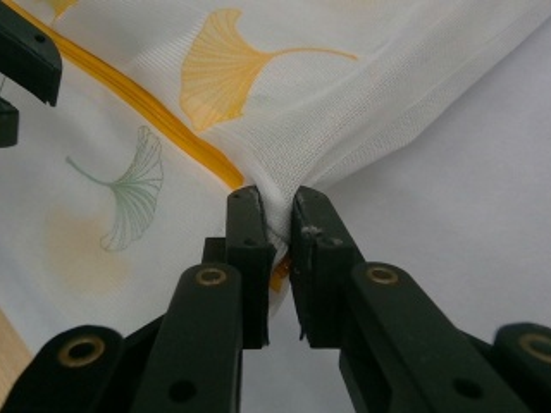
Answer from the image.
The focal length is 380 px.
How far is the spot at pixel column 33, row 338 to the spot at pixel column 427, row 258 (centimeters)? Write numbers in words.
Sixteen centimetres.
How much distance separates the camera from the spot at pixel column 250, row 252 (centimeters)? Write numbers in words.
Seven centimetres.
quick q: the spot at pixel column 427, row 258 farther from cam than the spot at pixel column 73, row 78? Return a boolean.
False
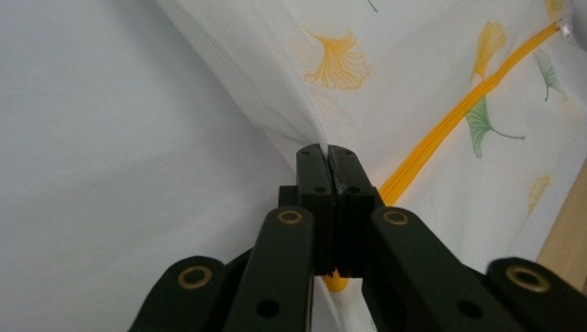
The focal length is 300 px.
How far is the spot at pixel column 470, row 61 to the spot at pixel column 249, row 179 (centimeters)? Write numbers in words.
Twenty-one centimetres.
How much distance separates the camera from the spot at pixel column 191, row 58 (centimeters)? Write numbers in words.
Thirteen centimetres.
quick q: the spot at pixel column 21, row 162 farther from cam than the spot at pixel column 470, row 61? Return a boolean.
False
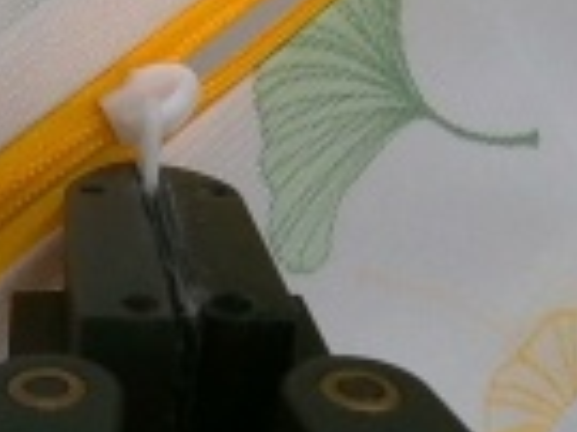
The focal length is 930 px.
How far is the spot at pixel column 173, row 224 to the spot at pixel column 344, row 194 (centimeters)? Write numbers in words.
Seven centimetres.
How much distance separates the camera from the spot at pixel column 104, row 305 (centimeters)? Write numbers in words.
Eight centimetres.
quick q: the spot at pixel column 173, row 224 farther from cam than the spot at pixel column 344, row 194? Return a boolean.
False
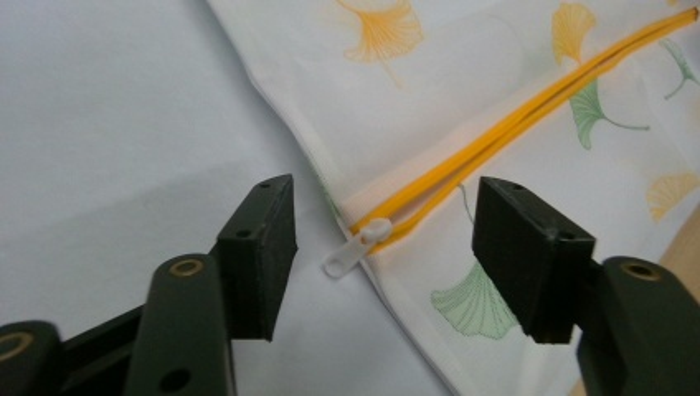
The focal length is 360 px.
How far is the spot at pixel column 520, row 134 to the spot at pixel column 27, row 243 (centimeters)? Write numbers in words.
Twenty-one centimetres.
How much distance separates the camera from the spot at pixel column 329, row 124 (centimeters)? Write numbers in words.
Fifteen centimetres.
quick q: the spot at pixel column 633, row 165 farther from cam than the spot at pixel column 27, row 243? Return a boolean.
True
